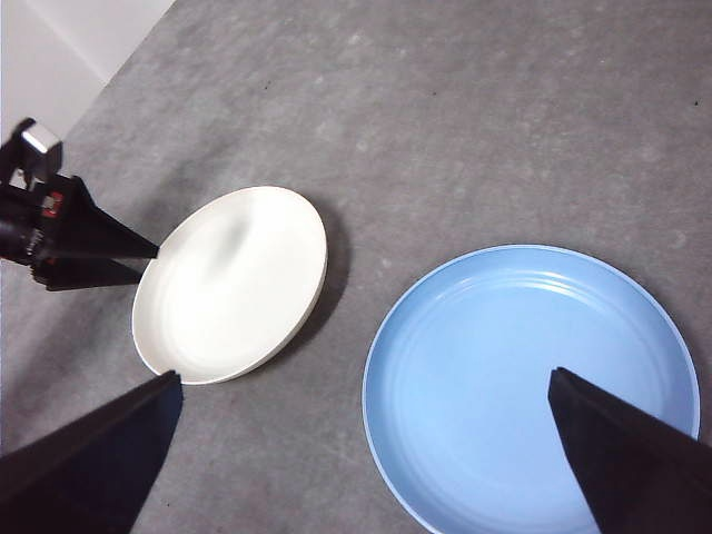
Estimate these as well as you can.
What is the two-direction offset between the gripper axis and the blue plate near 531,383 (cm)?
right 10.8 centimeters, down 11.9 centimeters
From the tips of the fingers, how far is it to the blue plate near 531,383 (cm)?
23.8 centimeters
